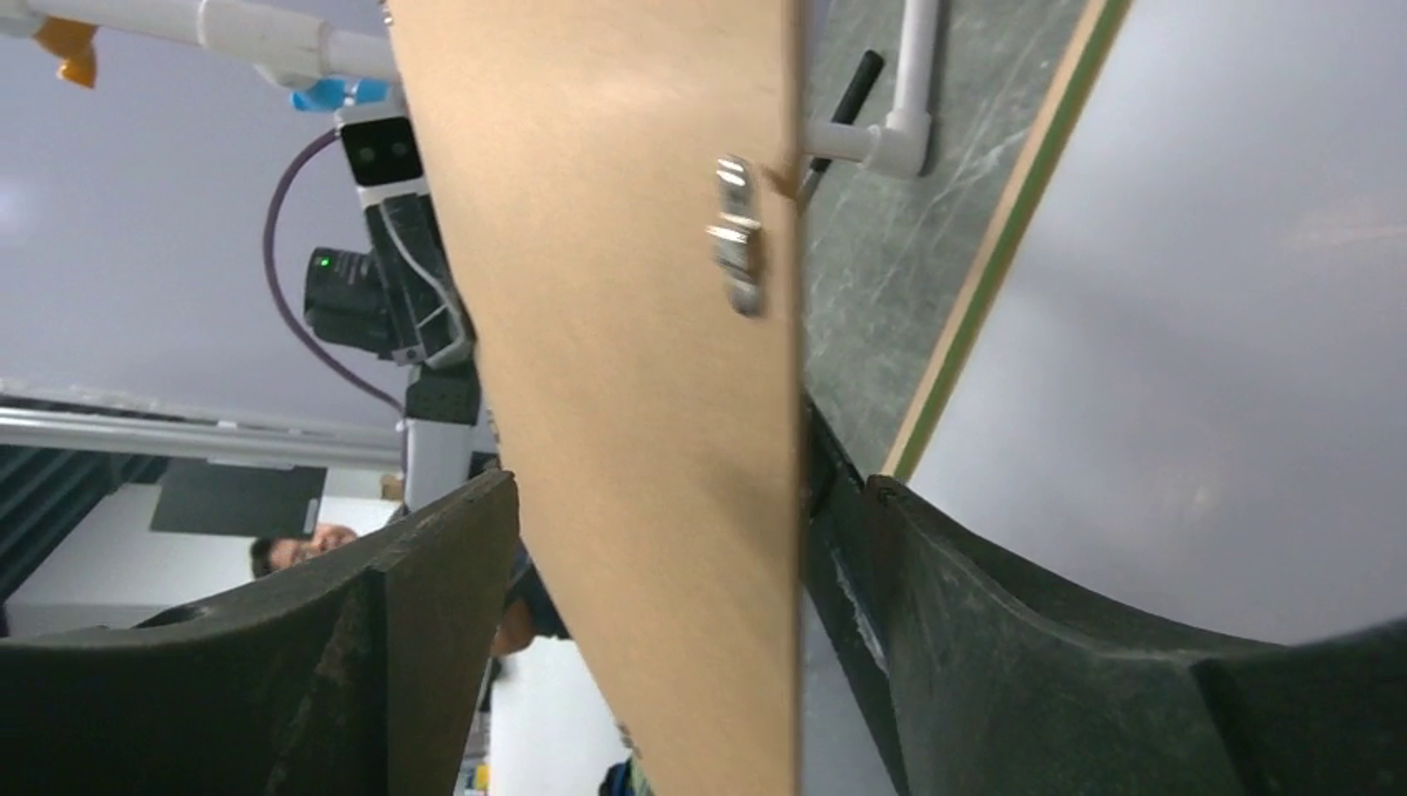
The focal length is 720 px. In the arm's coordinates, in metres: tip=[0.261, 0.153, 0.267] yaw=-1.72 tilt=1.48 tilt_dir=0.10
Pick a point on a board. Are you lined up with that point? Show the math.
Board: at (583, 103)
Spot straight below the gripper: (703, 486)
Gap right in the image ≈ 0.025 m, ignoring height (the point only appears left of the landing spot because of the viewpoint)
Gap up in the image ≈ 0.071 m
Image right, in the arm's axes = (cos(yaw), sin(yaw)) = (cos(-1.72), sin(-1.72)) = (-0.149, -0.989)
Image up, in the arm's axes = (-sin(yaw), cos(yaw)) = (0.989, -0.149)
Move = gap right × image right + gap up × image up = 0.025 × (-0.149, -0.989) + 0.071 × (0.989, -0.149) = (0.066, -0.035) m
New position = tip + move = (0.261, 0.153) + (0.066, -0.035) = (0.327, 0.118) m
Length of the move = √(0.066² + (-0.035)²) = 0.075 m
Lined up (within 0.02 m)? 0.075 ≥ 0.02, so no
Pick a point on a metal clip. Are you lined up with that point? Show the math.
Metal clip: at (735, 232)
Spot straight below the gripper: (703, 486)
Gap right in the image ≈ 0.059 m
Gap up in the image ≈ 0.019 m
Image right, in the arm's axes = (cos(yaw), sin(yaw)) = (cos(-1.72), sin(-1.72)) = (-0.149, -0.989)
Image up, in the arm's axes = (-sin(yaw), cos(yaw)) = (0.989, -0.149)
Move = gap right × image right + gap up × image up = 0.059 × (-0.149, -0.989) + 0.019 × (0.989, -0.149) = (0.010, -0.061) m
New position = tip + move = (0.261, 0.153) + (0.010, -0.061) = (0.271, 0.092) m
Length of the move = √(0.010² + (-0.061)²) = 0.062 m
Lined up (within 0.02 m)? 0.062 ≥ 0.02, so no
